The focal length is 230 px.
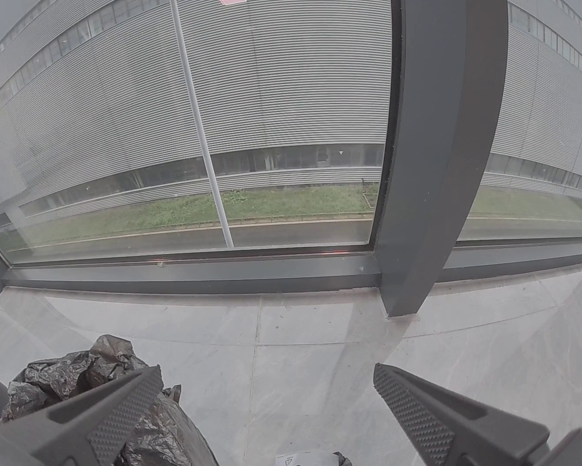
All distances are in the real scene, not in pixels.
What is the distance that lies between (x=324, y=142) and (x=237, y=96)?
0.166 m

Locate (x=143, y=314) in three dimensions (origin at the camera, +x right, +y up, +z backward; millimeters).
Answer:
(-330, -181, -424)

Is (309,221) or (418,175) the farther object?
(309,221)

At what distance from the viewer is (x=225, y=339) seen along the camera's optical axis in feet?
1.263

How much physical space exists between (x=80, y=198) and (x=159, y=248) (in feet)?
0.799

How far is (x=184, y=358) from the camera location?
350 mm

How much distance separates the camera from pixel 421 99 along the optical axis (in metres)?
0.261

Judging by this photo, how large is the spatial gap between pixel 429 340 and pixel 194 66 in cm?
63.5

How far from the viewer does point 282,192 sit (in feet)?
1.437

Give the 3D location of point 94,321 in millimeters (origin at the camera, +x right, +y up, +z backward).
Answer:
(-474, -208, -398)

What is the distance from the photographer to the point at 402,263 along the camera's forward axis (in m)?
0.364

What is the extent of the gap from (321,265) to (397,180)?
221 millimetres

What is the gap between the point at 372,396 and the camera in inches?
12.21

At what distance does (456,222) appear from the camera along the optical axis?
0.273 meters

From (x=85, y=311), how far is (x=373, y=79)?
80.7 centimetres

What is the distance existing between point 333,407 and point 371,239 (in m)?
0.336

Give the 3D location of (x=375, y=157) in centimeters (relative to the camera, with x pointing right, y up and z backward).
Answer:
(15.5, 13.8, -39.9)

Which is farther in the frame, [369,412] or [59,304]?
[59,304]

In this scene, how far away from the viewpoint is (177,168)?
40.0cm

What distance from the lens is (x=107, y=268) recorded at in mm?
486
